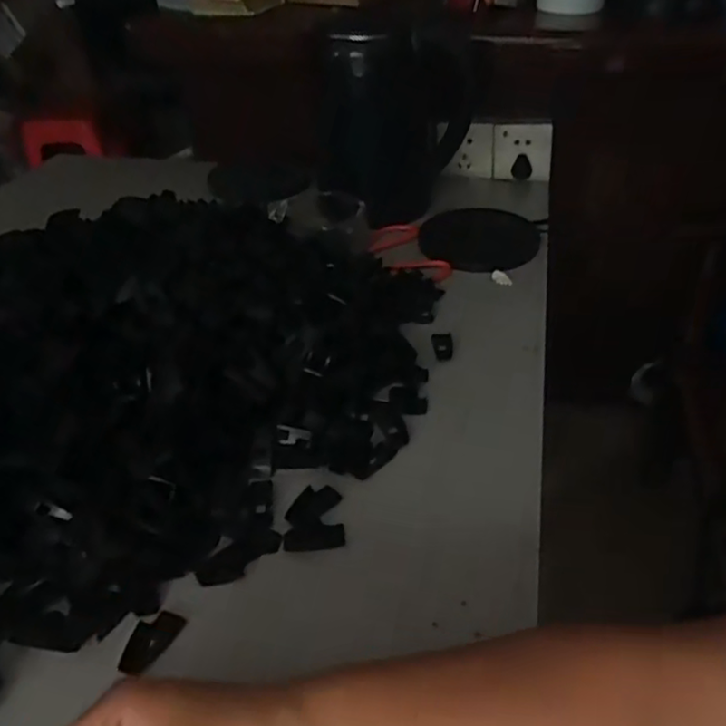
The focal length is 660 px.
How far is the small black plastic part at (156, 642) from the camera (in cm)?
39.6
